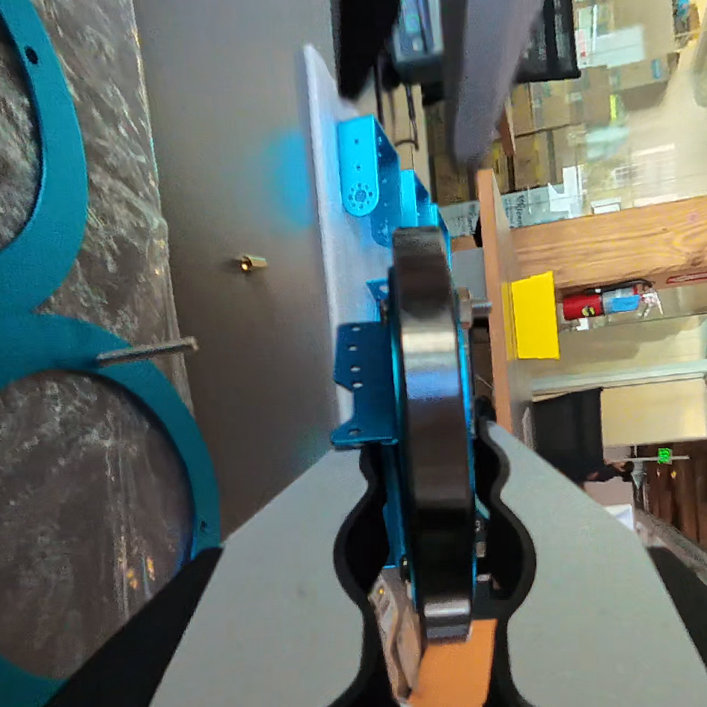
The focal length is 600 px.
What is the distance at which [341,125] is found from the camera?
44.4cm

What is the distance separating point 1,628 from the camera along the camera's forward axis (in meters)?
0.154

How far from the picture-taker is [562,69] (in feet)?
7.618

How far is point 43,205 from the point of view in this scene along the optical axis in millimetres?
200

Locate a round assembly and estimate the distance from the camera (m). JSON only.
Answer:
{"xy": [429, 417], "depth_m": 0.100}

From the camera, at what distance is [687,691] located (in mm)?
59

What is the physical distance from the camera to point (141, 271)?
23.7 centimetres

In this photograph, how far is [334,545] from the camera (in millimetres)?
92

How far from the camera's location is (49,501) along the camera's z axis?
0.578ft
